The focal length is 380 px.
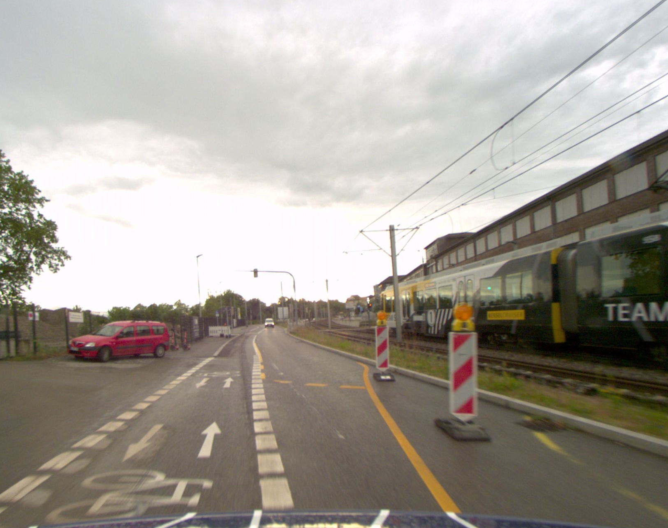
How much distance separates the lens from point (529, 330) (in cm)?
1454

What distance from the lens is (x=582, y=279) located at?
12419 mm

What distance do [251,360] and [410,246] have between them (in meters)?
14.8

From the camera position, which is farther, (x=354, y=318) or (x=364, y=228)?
(x=354, y=318)

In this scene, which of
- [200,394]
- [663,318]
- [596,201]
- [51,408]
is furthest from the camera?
[596,201]

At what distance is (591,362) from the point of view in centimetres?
1185

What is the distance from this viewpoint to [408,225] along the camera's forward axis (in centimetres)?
2643

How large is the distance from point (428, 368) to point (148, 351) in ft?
37.2

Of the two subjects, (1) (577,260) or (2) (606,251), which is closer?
(2) (606,251)

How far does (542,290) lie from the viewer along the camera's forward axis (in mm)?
13908

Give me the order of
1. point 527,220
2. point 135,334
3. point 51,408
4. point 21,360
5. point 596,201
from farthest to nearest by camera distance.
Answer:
point 527,220, point 596,201, point 135,334, point 21,360, point 51,408

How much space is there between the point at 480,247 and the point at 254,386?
6940cm

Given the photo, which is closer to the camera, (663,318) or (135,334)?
(663,318)

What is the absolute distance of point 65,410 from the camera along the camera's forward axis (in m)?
6.10

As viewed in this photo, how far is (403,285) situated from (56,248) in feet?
120

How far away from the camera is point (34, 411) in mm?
5877

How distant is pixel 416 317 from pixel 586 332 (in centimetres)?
1231

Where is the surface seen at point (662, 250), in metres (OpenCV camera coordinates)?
(7.17, -0.14, 10.33)

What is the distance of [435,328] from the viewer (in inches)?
844

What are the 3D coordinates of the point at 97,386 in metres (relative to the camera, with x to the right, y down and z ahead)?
(-6.23, 3.16, 8.53)

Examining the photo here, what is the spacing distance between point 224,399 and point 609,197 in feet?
163

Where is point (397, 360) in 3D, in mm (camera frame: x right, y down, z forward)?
(1811, 2972, 11713)

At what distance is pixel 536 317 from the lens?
554 inches
